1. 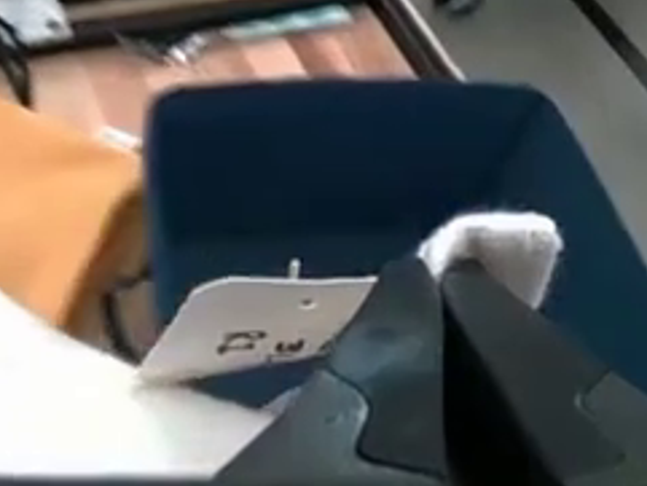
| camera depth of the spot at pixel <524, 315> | 88 mm. |
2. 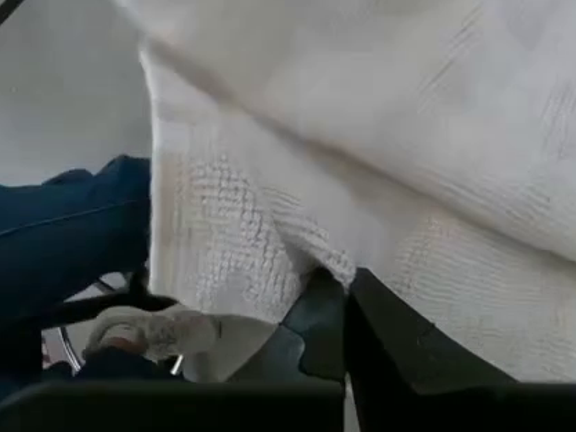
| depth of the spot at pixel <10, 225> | 599 mm. |
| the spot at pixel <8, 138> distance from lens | 1655 mm. |
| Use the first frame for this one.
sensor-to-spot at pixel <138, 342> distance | 561 mm. |
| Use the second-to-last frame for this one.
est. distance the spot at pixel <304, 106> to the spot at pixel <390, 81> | 57 mm. |
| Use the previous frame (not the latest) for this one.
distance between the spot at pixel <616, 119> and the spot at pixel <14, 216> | 1593 mm. |
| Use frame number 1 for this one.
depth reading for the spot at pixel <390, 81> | 552 mm. |
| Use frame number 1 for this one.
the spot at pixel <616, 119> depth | 1890 mm. |
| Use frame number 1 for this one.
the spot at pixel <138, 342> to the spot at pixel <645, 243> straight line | 1376 mm. |
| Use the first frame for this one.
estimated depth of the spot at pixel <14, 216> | 566 mm. |
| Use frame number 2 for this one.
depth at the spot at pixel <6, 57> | 1658 mm. |
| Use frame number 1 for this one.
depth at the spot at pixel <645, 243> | 1710 mm. |
